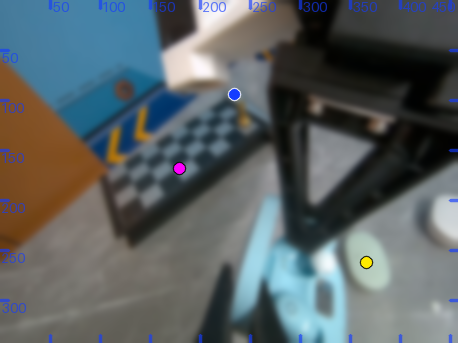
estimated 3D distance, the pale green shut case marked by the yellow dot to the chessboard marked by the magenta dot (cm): 30.8
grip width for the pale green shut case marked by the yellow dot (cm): 4.5
